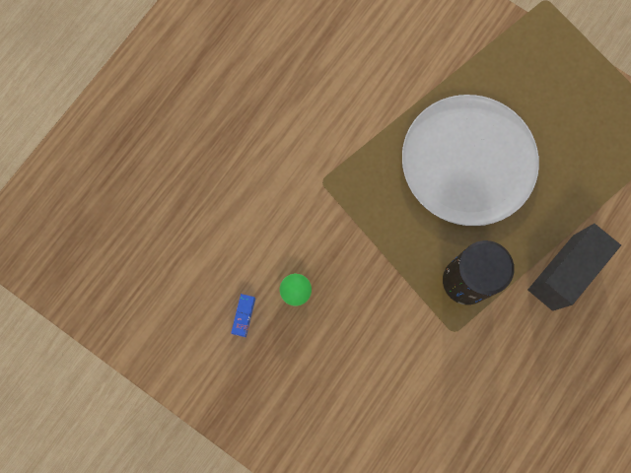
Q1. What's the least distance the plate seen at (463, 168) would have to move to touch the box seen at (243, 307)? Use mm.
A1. 259

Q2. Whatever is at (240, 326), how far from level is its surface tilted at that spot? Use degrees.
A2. 1

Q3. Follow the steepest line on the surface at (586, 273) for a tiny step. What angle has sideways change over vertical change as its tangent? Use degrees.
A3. 90

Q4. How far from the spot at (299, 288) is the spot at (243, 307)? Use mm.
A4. 80

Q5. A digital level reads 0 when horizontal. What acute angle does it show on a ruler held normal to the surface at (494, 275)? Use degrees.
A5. 90

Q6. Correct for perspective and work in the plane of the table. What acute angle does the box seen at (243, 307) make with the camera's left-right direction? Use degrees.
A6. 77

